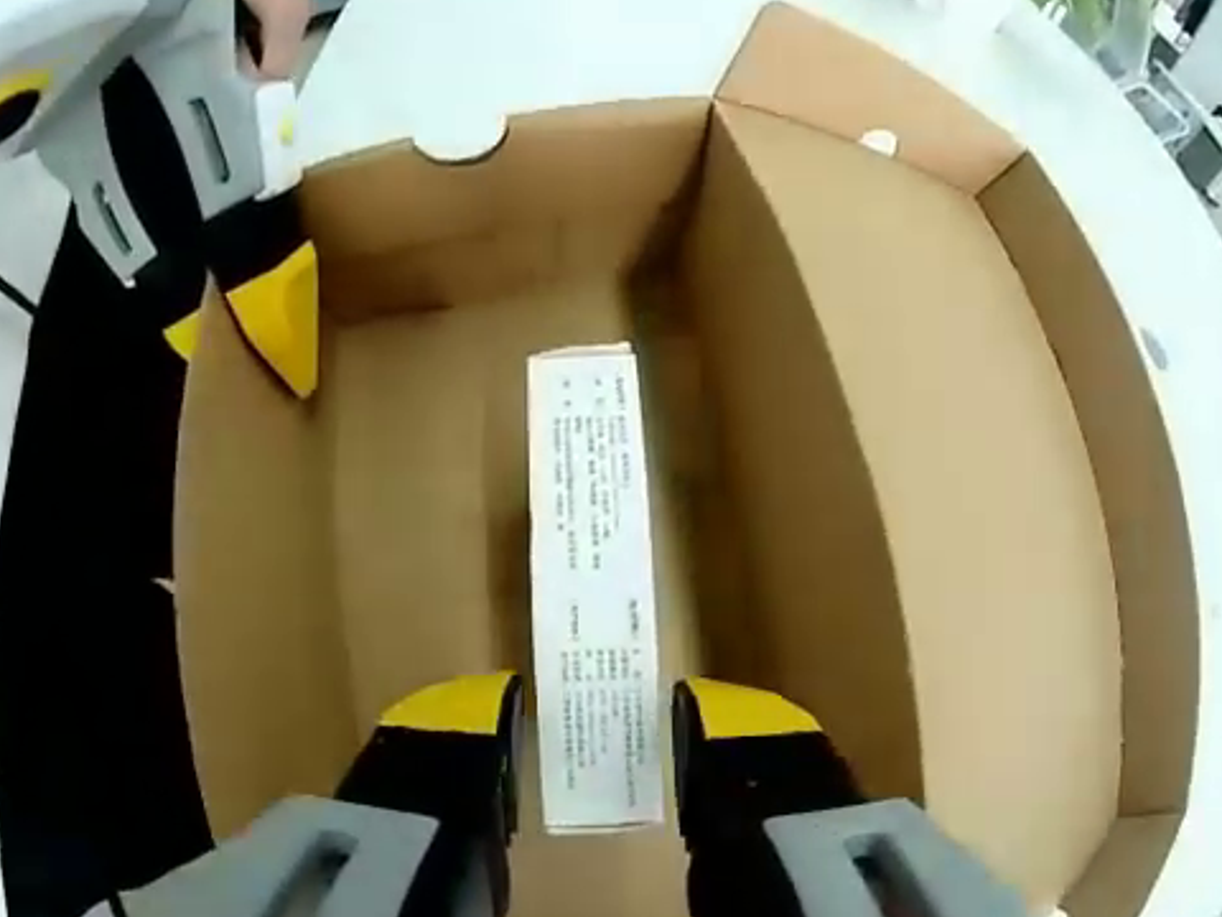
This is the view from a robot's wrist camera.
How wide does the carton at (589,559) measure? 0.028 m
